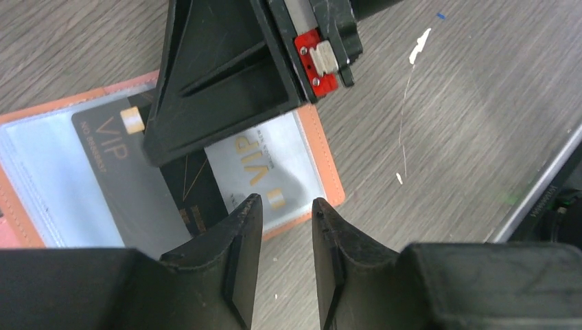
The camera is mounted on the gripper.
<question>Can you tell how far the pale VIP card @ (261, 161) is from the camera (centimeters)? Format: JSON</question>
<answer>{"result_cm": 16.3}</answer>
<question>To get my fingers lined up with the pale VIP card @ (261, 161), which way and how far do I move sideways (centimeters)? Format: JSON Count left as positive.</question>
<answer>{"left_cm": 1.3}</answer>
